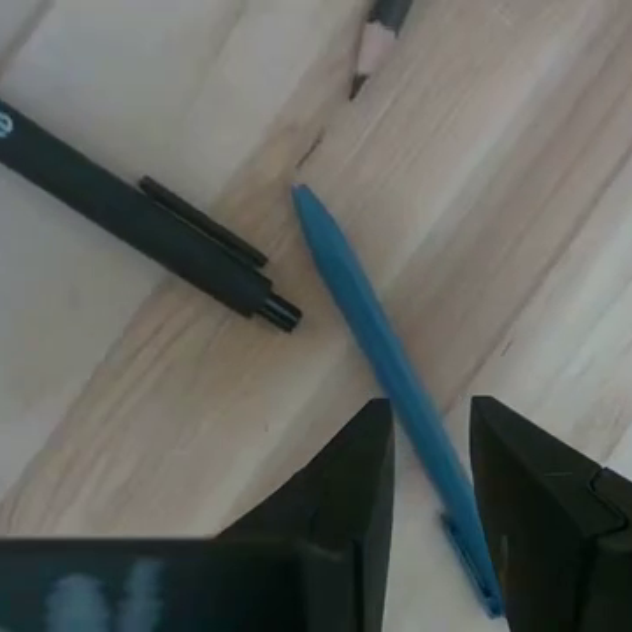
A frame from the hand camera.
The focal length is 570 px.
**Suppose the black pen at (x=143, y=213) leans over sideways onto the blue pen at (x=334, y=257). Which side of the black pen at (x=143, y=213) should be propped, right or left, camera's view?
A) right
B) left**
A

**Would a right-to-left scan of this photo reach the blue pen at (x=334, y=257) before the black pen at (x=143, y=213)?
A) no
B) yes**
B

